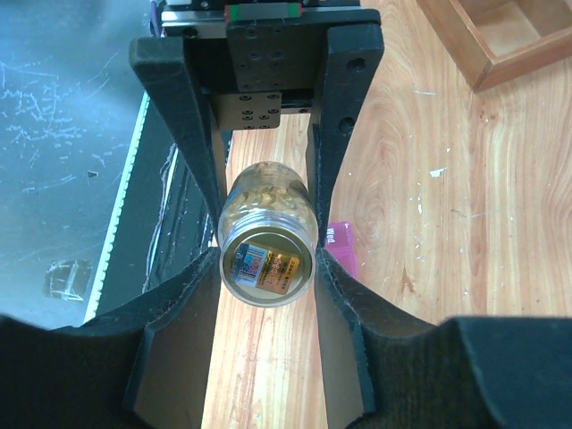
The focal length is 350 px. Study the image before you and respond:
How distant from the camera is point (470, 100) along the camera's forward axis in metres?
0.366

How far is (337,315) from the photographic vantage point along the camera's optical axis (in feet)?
0.281

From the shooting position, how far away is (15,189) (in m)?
0.439

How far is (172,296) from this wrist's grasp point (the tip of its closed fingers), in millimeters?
61

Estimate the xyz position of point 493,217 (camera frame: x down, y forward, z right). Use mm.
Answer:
(5, 331, 202)

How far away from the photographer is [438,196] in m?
0.346

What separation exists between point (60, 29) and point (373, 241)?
53.4cm

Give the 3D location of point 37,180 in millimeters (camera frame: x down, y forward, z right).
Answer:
(-41, 437, -313)

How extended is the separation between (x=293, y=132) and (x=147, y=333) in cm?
34.7

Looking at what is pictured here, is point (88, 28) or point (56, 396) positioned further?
point (88, 28)

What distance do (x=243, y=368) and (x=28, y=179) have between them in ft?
1.188

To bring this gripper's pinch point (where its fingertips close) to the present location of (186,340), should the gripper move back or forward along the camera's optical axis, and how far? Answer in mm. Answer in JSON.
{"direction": "back", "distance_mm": 57}

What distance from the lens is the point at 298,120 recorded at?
0.395 meters

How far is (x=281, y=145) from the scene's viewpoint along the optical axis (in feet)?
1.285

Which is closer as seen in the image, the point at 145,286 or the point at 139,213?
the point at 145,286

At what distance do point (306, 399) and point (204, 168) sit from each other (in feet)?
0.821

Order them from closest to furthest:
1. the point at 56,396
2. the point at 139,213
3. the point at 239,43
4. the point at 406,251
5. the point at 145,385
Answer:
1. the point at 56,396
2. the point at 145,385
3. the point at 239,43
4. the point at 406,251
5. the point at 139,213

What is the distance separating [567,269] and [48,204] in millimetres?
559

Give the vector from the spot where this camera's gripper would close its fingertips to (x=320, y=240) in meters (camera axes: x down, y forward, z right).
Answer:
(-0.003, 0.054, 0.028)

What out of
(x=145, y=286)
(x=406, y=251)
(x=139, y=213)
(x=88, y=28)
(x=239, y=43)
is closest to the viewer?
(x=239, y=43)

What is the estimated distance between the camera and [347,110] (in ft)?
0.515

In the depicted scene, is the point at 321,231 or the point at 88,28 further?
the point at 88,28

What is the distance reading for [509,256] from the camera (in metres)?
0.319

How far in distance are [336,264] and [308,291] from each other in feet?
0.750

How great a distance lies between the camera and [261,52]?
0.478 ft

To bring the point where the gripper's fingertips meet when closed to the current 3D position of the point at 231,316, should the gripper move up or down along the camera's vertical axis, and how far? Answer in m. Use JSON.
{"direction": "down", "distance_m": 0.086}

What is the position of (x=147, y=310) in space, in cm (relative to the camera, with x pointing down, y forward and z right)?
(2.4, 8.3, -3.2)
